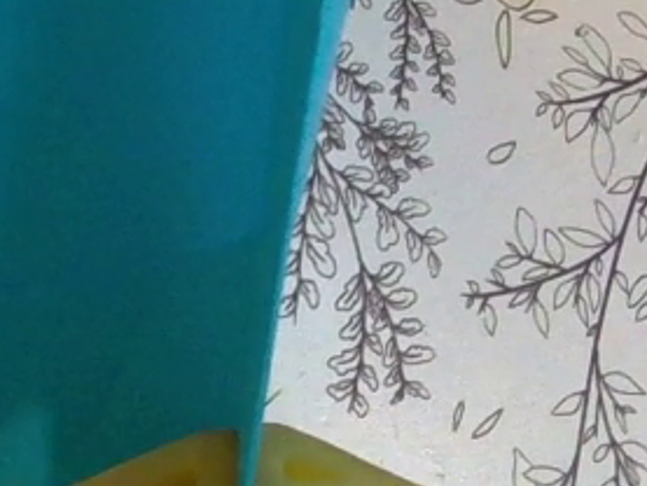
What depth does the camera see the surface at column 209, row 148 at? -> I'd estimate 113 mm.
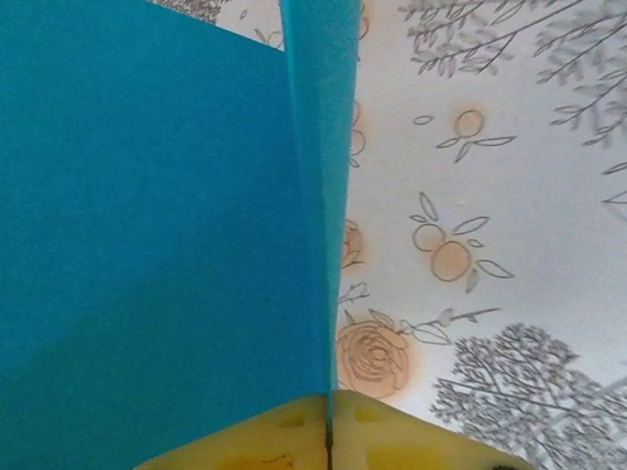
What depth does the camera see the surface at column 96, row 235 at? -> I'd estimate 131 mm.
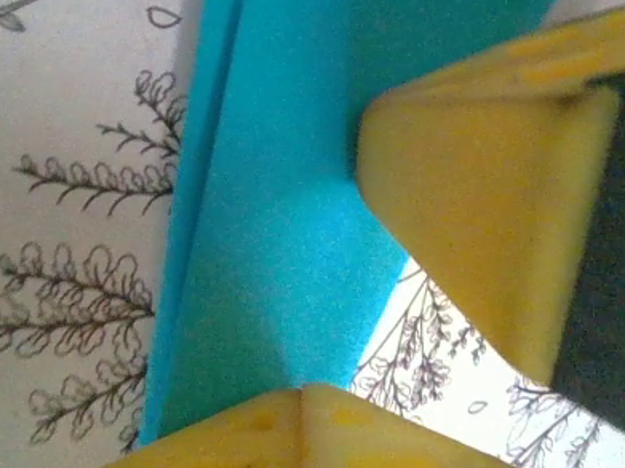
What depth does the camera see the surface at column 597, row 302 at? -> I'd estimate 67 mm.
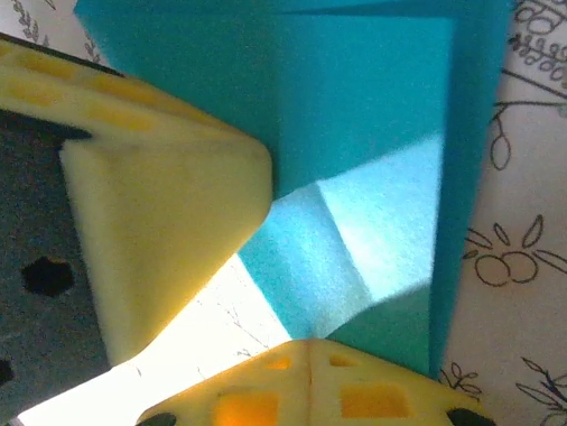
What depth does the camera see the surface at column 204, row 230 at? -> I'd estimate 72 mm.
